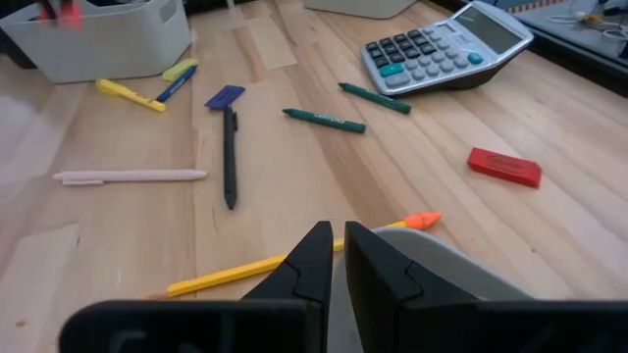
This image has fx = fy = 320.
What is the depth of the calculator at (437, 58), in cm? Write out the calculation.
Real span ≈ 15.0 cm
Edges: (375, 83), (522, 25)
Span in pixels = sqrt((522 - 375)^2 + (83 - 25)^2) = 158 px
Depth = focal length * real span / span in pixels = 320 * 15.0 / 158 = 30.4 cm
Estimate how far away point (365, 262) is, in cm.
8.3
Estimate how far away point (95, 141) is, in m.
0.33
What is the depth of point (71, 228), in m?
0.24
